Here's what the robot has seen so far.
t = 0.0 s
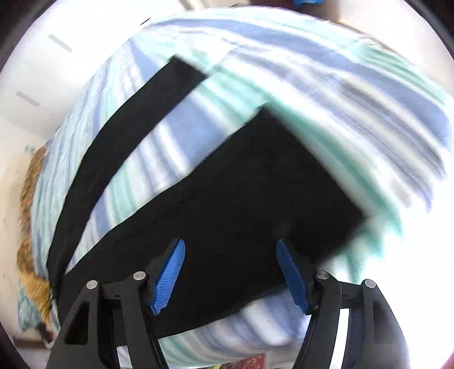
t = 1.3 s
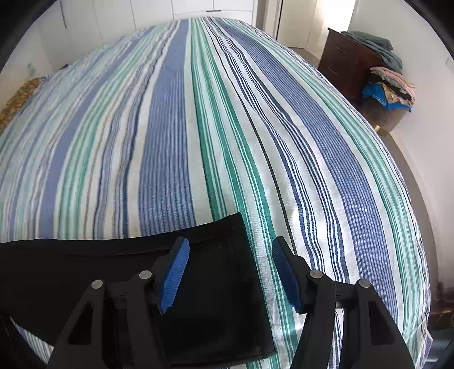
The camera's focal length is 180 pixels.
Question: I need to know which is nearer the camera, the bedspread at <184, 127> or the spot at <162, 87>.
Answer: The bedspread at <184, 127>

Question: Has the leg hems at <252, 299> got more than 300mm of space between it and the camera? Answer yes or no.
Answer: No

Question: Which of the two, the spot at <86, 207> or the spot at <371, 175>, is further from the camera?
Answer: The spot at <371, 175>

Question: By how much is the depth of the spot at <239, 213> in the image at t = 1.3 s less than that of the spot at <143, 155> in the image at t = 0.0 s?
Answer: 76mm

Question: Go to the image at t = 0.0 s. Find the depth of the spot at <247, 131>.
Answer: About 162mm

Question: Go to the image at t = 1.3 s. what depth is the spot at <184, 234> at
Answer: About 138mm

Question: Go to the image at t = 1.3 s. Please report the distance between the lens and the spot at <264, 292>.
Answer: About 124mm

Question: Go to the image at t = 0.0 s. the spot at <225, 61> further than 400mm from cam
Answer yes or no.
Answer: No

